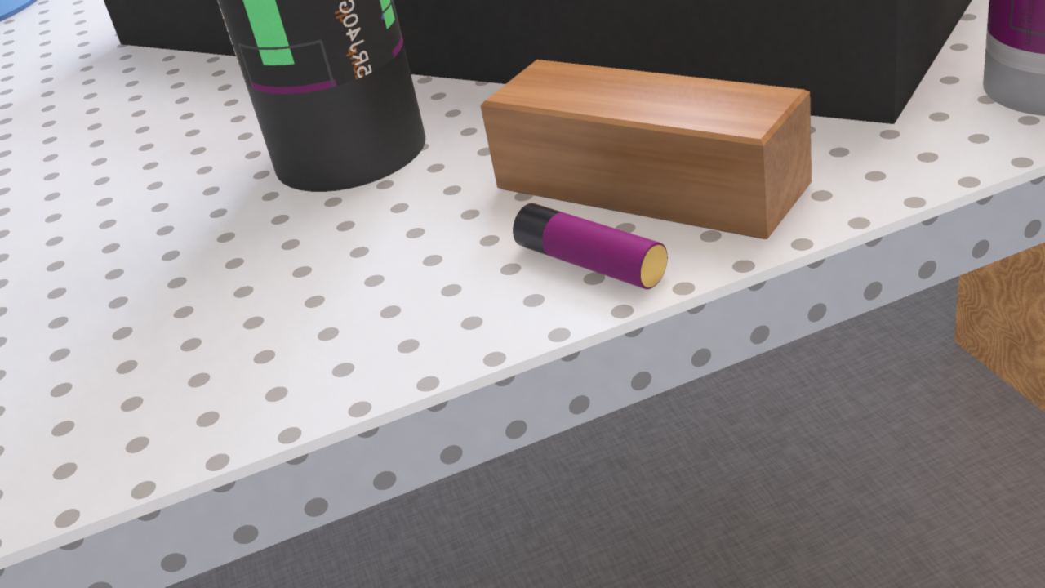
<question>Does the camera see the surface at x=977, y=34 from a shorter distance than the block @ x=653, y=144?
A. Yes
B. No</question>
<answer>B</answer>
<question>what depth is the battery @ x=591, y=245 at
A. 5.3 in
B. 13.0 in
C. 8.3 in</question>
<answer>B</answer>
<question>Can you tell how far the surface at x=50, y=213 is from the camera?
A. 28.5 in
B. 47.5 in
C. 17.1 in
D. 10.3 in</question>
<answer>C</answer>
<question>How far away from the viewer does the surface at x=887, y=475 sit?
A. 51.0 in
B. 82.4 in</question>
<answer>A</answer>
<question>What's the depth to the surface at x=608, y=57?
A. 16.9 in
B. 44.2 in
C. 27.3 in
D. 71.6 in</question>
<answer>A</answer>
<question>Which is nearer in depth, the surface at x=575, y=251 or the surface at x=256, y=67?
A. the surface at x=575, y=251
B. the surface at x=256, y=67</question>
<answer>A</answer>
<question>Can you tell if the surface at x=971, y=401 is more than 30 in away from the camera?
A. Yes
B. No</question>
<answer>A</answer>
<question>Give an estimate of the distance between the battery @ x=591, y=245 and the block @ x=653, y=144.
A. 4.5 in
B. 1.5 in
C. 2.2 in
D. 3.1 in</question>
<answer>B</answer>
